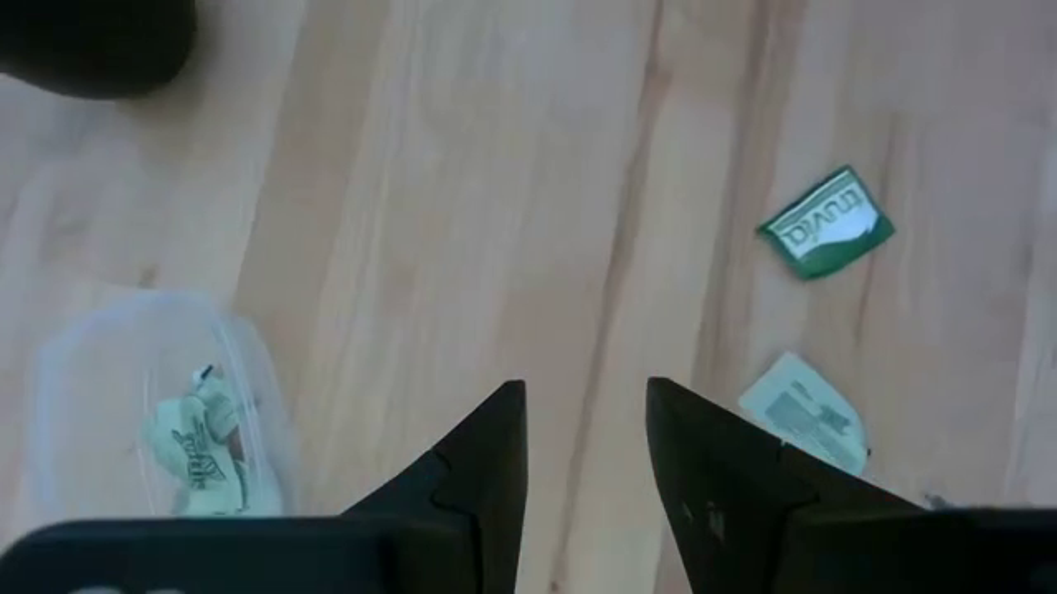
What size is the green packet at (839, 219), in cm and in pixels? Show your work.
True span ≈ 5.0 cm
Opposite edges: (784, 260), (871, 197)
Span in the image = √((871 - 784)² + (260 - 197)²) = 107 px
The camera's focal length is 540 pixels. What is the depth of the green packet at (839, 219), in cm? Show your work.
Depth = focal length × true span / span in the image = 540 × 5.0 / 107 = 25.2 cm
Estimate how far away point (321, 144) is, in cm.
27.9
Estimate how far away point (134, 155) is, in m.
0.289
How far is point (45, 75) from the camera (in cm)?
24.1
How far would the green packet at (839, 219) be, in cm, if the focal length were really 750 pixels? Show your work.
Depth = focal length × true span / span in the image = 750 × 5.0 / 107 = 35.0 cm
